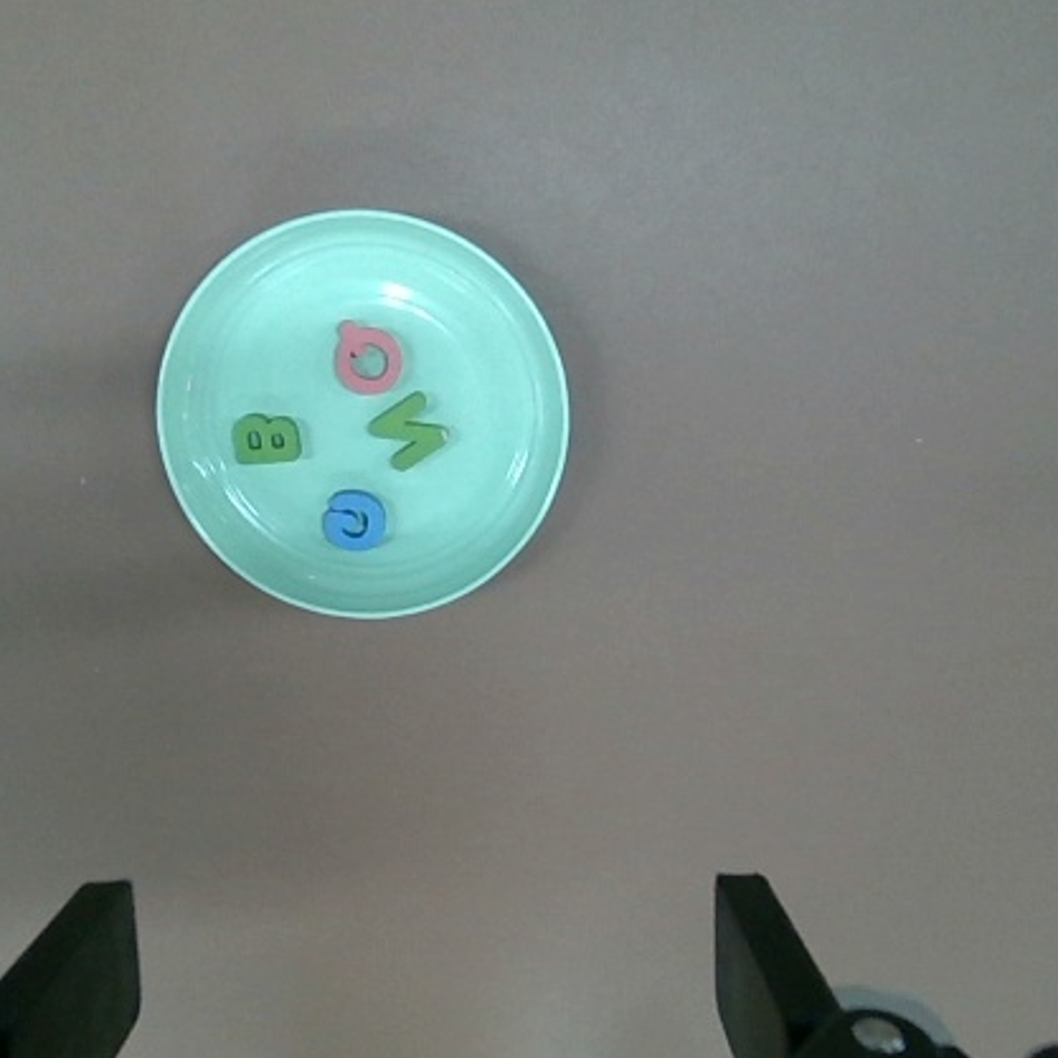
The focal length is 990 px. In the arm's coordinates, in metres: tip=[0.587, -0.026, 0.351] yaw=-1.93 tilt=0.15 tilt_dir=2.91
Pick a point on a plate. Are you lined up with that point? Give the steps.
Plate: pixel (219, 305)
Where the gripper would land: (448, 474)
Offset right in the picture ≈ -0.107 m
Offset up in the picture ≈ 0.086 m
Picture right, in the arm's axes = (cos(yaw), sin(yaw)) = (cos(-1.93), sin(-1.93)) = (-0.352, -0.936)
Picture up, in the arm's axes = (-sin(yaw), cos(yaw)) = (0.936, -0.352)
Move = offset right × picture right + offset up × picture up = -0.107 × (-0.352, -0.936) + 0.086 × (0.936, -0.352) = (0.118, 0.070) m
Target = tip + move = (0.587, -0.026) + (0.118, 0.070) = (0.705, 0.044) m
Distance to move = √(0.118² + 0.070²) = 0.137 m
Lined up (within 0.02 m)? 0.137 ≥ 0.02, so no
